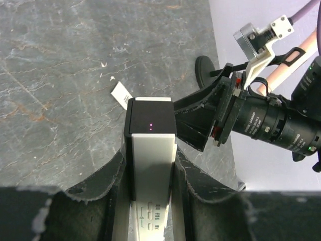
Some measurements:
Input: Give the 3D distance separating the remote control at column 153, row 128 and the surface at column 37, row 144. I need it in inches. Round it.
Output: Around 8in
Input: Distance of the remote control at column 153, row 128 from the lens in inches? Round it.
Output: Around 4in
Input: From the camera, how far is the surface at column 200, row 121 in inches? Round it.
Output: Around 11in
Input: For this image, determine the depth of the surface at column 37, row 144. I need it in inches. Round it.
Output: Around 10in
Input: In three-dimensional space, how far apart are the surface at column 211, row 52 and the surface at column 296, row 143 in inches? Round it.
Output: Around 20in
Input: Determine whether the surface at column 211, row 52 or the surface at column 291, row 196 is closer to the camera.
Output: The surface at column 291, row 196
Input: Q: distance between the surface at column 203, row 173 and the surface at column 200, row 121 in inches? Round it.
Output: Around 8in
